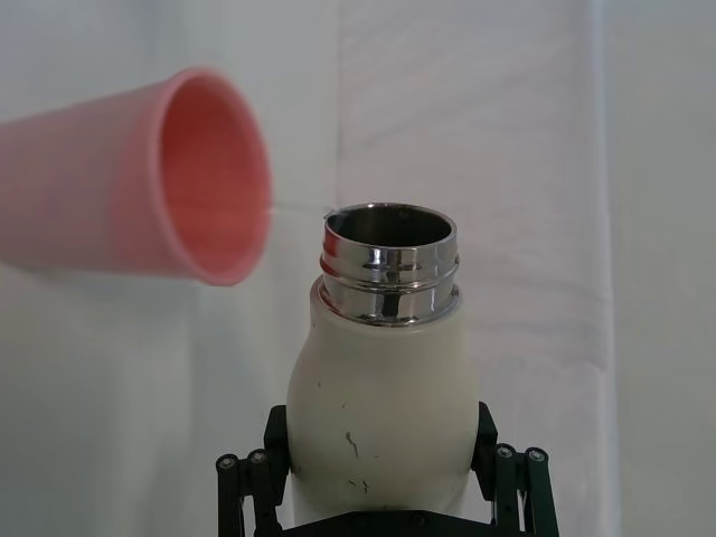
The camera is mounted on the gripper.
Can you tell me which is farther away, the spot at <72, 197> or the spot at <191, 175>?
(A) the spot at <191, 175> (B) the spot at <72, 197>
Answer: A
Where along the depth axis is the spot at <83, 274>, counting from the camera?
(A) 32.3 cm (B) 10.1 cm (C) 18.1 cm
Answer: C
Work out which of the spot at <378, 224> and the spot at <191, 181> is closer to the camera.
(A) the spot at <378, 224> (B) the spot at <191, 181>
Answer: A
